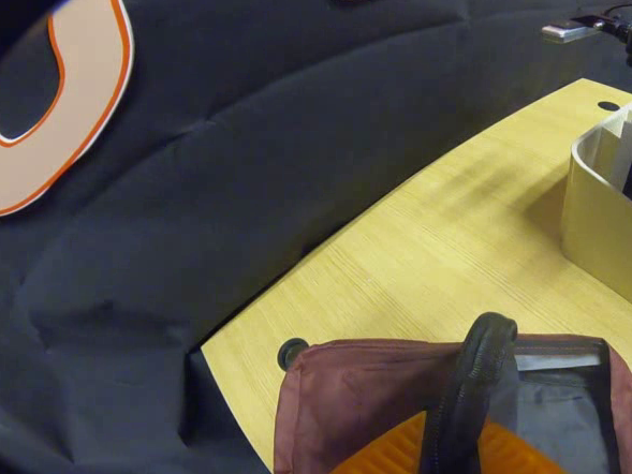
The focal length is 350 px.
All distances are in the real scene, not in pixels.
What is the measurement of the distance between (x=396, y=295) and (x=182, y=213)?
0.333m

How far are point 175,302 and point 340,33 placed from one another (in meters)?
0.473

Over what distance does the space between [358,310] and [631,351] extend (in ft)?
1.315

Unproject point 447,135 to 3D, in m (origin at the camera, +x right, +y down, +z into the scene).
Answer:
(0.235, -0.228, 0.600)

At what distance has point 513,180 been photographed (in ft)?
1.771

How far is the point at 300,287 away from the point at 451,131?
42.9 centimetres

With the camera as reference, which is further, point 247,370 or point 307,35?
point 247,370

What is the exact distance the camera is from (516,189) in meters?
0.524

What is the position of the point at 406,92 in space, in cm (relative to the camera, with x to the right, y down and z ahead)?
(11.3, -24.5, 45.7)

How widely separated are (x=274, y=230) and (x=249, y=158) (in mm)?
146

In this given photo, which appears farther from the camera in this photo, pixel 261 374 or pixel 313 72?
pixel 261 374

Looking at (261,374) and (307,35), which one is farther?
(261,374)

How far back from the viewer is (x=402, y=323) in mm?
460

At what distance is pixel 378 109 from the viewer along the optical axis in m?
0.459

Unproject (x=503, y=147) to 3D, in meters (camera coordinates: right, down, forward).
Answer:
(0.364, -0.224, 0.609)

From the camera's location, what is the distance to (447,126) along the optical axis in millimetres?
574

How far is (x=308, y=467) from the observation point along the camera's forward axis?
309 mm

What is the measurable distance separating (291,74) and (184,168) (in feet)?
0.554

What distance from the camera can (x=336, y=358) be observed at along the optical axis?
0.381 metres

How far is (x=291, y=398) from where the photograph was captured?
36.8 cm

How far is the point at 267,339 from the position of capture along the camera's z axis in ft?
1.833
